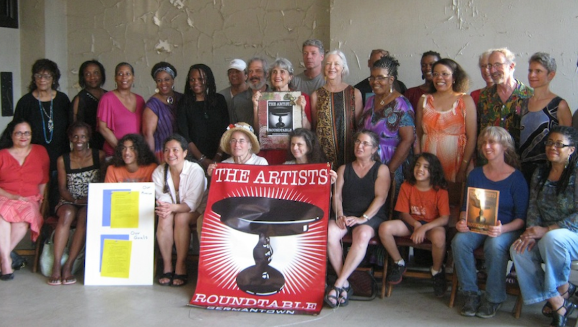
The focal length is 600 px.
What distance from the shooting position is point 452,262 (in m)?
4.12

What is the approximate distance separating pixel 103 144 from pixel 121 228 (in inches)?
42.8

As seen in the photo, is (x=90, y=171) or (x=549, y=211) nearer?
(x=549, y=211)

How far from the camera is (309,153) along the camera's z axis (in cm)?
424

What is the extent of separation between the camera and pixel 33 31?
7.14 m

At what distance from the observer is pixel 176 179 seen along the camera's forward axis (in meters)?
4.42

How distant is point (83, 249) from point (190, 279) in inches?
35.2

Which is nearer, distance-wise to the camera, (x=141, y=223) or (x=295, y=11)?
(x=141, y=223)

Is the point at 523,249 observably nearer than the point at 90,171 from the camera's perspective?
Yes

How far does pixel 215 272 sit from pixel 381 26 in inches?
115

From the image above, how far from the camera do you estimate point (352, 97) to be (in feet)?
14.5

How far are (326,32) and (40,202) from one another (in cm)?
314

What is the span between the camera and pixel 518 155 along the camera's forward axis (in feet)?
12.9

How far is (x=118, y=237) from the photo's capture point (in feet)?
14.1

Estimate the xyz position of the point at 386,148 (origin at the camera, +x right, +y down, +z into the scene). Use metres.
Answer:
(0.70, -0.11, 4.28)

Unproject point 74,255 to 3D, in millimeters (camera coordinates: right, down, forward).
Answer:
(-1597, 688, 4493)

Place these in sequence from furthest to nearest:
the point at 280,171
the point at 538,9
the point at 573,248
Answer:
the point at 538,9
the point at 280,171
the point at 573,248

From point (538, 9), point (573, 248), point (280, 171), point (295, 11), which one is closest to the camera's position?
point (573, 248)

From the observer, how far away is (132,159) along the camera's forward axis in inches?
178

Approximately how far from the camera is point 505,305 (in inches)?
154

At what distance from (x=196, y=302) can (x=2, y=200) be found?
5.95 ft

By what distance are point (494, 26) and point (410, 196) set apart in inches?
81.6

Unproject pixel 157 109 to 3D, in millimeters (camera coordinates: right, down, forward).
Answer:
(-1059, -437, 4866)
